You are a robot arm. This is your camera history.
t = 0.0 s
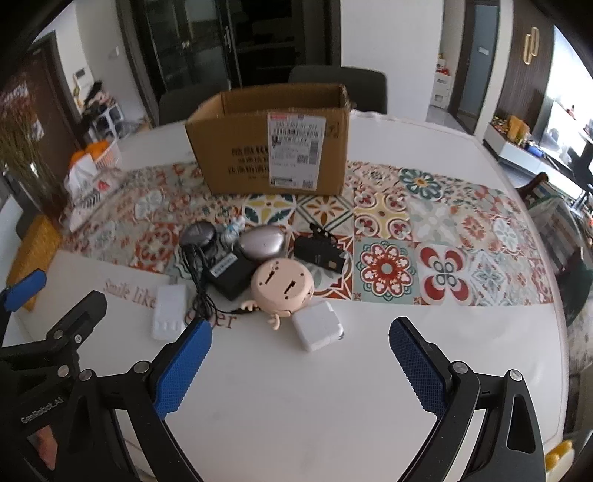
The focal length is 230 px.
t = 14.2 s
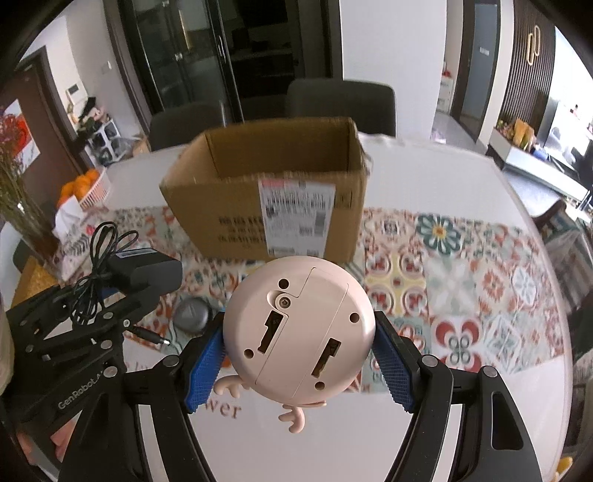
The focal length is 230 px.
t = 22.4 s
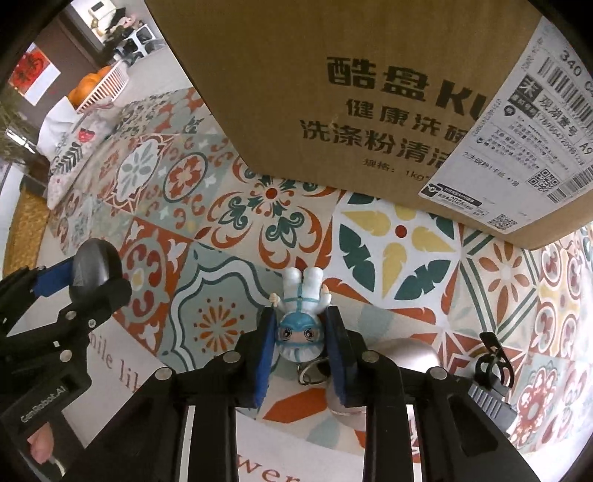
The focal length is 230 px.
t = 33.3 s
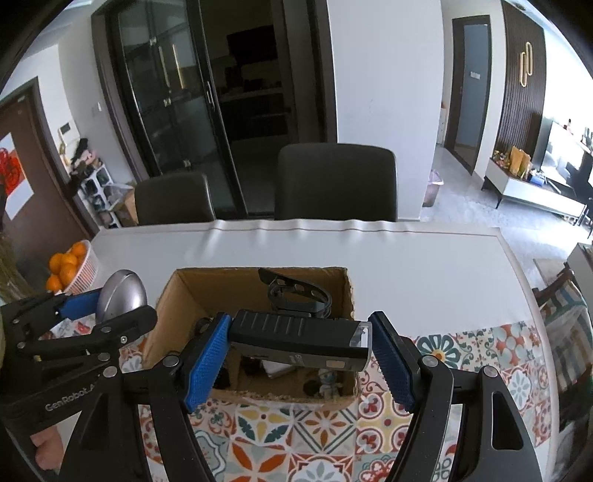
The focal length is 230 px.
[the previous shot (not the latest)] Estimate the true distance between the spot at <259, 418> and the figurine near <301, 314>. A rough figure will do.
8 cm
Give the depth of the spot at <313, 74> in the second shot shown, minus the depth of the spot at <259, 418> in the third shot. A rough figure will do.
106 cm
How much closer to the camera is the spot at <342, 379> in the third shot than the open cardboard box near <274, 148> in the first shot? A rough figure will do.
22 cm
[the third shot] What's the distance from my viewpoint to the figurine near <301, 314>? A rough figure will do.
12 cm
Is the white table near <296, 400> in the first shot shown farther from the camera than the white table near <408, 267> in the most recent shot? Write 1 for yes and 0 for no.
0
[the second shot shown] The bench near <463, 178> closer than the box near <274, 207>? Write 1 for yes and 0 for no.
0
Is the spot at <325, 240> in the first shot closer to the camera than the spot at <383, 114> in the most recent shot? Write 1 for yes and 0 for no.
1
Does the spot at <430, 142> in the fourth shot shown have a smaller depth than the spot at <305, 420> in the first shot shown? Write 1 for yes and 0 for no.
0
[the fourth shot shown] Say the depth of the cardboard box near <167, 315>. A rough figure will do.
26 cm
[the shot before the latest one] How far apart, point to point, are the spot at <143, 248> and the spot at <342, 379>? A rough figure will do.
19 cm
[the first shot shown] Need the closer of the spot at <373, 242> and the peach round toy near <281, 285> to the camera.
The peach round toy near <281, 285>
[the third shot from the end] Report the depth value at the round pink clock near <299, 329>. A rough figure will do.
9 cm
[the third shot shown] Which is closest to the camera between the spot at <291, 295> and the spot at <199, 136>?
The spot at <291, 295>
